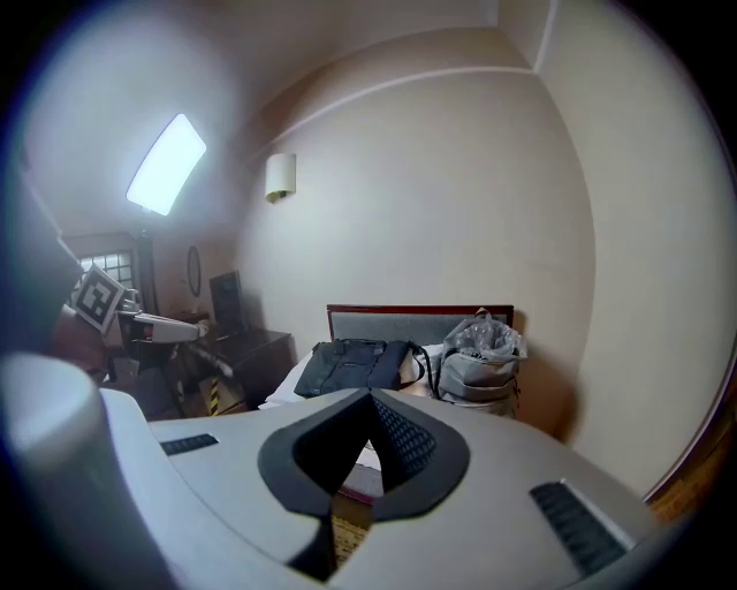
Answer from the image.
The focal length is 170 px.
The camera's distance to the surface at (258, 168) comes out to 1.070 meters.
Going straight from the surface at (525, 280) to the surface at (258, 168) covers 1.892 meters.
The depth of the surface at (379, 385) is 0.519 meters.
